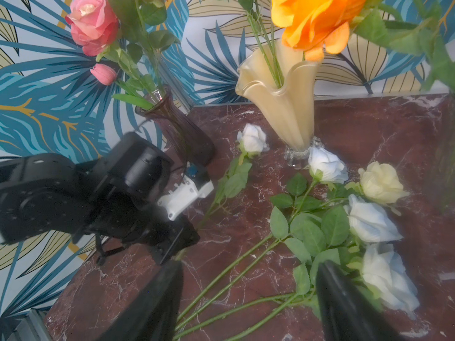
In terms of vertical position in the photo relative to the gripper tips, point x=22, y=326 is further down.
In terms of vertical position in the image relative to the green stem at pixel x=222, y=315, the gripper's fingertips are further up.
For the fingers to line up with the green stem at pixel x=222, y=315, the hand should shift 4.4 cm left.
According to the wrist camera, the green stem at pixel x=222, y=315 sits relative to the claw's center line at 30.8 cm down.
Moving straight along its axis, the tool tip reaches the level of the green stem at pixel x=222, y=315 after 14.2 cm.
